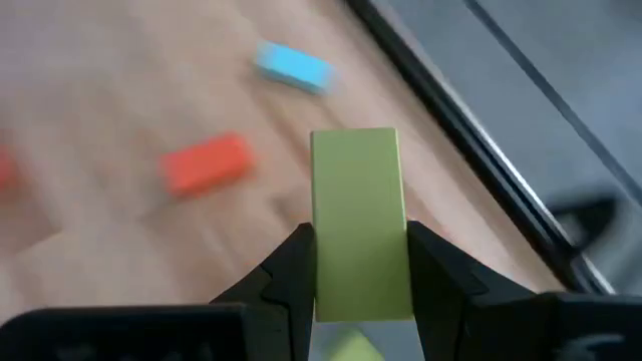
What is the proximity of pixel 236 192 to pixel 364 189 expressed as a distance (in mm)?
192

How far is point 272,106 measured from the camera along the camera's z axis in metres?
0.303

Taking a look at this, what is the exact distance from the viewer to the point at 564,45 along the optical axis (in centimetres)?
177.9

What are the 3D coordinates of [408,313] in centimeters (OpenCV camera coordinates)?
(2.3, 3.8, 9.4)

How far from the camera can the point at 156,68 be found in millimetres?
292

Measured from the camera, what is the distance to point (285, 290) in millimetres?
65

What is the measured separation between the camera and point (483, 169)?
12.60 inches

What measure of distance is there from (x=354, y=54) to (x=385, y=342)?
0.274 meters

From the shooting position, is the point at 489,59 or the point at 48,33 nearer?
the point at 48,33

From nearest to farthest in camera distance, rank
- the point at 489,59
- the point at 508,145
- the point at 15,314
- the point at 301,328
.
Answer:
the point at 301,328 → the point at 15,314 → the point at 508,145 → the point at 489,59

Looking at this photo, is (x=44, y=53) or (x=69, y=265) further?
(x=44, y=53)

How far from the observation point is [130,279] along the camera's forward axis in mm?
239

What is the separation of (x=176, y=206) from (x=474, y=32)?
1838mm

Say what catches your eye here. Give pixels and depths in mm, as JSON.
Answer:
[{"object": "lime green block", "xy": [360, 221], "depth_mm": 100}]

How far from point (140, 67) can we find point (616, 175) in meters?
2.037

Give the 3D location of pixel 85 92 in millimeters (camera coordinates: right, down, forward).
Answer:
(-205, -76, 273)

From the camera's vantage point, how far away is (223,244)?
10.19 inches

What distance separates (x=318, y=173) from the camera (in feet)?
0.343
